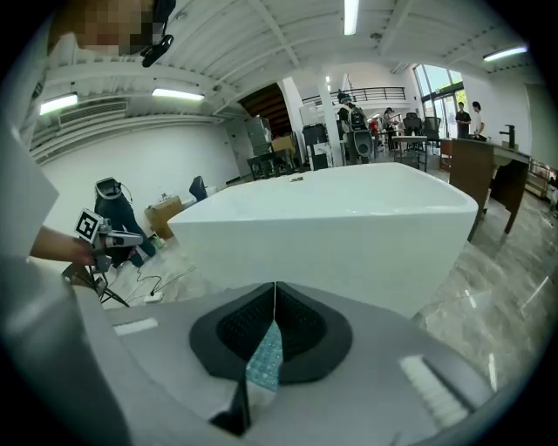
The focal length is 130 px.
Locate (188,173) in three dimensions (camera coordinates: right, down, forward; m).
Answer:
(-2.507, -1.326, 3.330)

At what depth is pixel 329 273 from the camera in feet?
1.319

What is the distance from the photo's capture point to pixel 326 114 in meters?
2.339

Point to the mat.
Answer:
(264,354)

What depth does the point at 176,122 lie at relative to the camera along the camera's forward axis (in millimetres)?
2580

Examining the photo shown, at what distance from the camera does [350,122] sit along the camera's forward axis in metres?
1.735

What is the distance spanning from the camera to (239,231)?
46.5cm

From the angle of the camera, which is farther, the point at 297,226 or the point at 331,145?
the point at 331,145

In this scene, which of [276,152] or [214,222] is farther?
[276,152]

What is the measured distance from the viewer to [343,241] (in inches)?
13.03

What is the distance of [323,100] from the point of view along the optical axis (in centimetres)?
220.8

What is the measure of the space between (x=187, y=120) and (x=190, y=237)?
405.2 centimetres

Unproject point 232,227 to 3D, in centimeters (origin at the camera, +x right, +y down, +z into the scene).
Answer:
(-15.7, 3.1, 47.1)

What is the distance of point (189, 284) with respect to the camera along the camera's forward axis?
97.0 cm

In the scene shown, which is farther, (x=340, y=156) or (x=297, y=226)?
(x=340, y=156)

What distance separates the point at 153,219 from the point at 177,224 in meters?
2.356

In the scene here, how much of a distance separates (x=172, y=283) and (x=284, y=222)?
53.00 inches

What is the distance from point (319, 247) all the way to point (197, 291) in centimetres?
103.6
